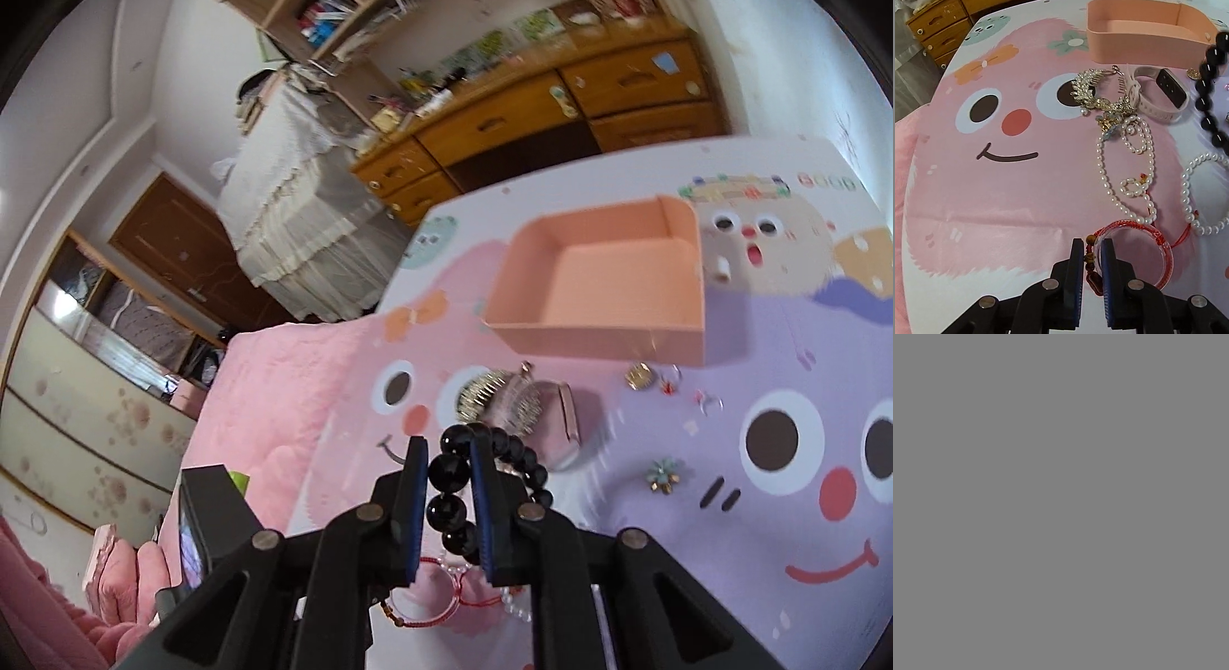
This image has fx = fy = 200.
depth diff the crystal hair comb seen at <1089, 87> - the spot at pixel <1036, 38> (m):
-0.08
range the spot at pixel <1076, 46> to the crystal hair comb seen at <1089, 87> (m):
0.11
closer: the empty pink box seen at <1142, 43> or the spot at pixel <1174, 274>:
spot at pixel <1174, 274>
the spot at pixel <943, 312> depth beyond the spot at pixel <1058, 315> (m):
0.09
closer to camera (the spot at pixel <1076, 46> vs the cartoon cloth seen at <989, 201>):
cartoon cloth seen at <989, 201>
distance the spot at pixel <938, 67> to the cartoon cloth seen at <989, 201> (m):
1.23
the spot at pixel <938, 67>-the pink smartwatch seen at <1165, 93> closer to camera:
pink smartwatch seen at <1165, 93>
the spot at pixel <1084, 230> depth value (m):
0.16
